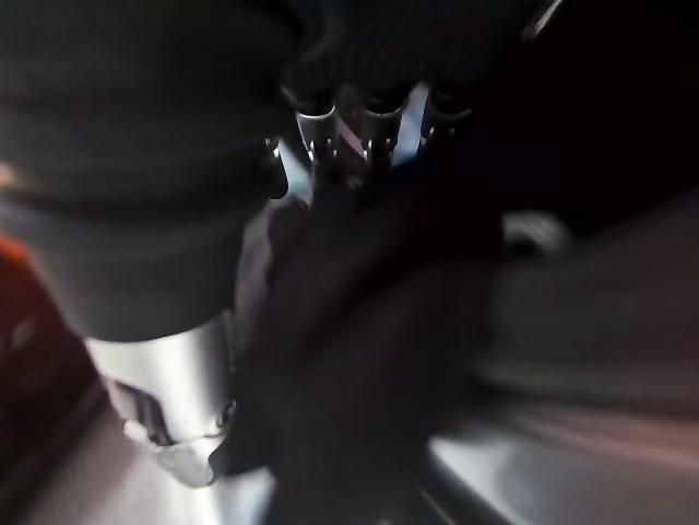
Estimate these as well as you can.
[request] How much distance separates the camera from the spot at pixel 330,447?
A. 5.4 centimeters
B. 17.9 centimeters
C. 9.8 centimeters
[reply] C
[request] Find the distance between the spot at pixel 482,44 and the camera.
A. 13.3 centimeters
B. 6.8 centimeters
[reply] B
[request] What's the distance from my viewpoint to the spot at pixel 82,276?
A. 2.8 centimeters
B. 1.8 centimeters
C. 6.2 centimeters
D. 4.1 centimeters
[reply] C
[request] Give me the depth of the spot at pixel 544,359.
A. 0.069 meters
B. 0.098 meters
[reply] B
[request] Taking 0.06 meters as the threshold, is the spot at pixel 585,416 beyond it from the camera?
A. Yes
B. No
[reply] A
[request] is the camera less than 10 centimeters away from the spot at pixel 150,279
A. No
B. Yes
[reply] B
